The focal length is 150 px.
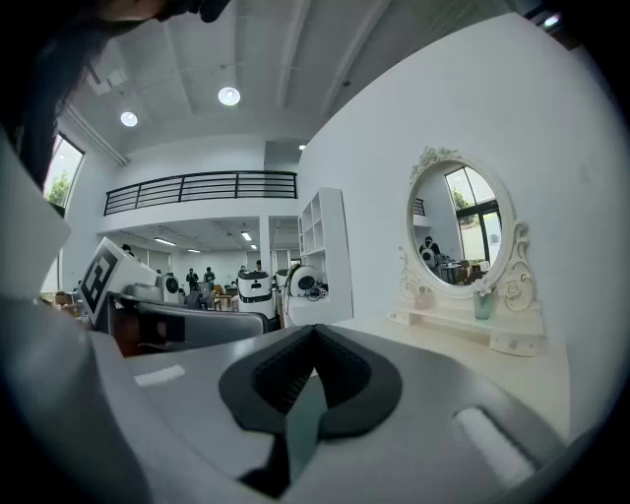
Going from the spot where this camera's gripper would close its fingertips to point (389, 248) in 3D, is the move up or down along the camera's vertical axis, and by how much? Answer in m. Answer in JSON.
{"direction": "up", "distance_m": 0.064}

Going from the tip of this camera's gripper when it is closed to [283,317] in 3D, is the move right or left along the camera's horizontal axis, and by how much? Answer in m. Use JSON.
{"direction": "left", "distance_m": 0.493}

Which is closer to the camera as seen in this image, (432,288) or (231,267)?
(432,288)

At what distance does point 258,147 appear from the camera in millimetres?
3891

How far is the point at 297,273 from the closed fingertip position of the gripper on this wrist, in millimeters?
1396

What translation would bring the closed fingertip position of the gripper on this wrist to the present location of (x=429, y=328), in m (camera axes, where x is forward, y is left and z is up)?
(0.434, -0.532, -0.307)

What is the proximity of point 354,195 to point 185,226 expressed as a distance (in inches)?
172.77

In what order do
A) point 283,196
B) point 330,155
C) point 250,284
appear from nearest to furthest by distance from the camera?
1. point 330,155
2. point 250,284
3. point 283,196

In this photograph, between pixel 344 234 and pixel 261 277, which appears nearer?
pixel 344 234

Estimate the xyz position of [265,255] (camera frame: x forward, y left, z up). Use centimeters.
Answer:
(324.3, 113.9, -11.6)

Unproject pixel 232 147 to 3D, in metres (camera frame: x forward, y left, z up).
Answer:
(3.614, 2.508, 3.116)

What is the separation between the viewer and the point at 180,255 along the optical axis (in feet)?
17.20

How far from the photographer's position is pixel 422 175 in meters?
0.61

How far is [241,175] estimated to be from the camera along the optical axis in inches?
135.78

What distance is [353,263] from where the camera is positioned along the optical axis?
4.524 feet

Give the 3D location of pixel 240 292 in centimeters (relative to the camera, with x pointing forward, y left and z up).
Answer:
(223.1, 122.9, -69.7)

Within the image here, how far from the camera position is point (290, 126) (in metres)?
3.79

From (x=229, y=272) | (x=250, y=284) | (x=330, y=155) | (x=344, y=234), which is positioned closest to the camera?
(x=344, y=234)

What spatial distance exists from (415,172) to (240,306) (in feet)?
8.82

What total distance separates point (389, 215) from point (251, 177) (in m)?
3.81

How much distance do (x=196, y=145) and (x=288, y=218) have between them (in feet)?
12.58

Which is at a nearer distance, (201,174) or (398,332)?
(398,332)

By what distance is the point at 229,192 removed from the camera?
10.739 feet

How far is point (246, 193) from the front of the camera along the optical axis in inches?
134.24

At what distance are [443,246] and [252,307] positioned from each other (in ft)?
8.03

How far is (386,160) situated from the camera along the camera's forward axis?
838 millimetres

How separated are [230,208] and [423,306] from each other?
12.541 ft
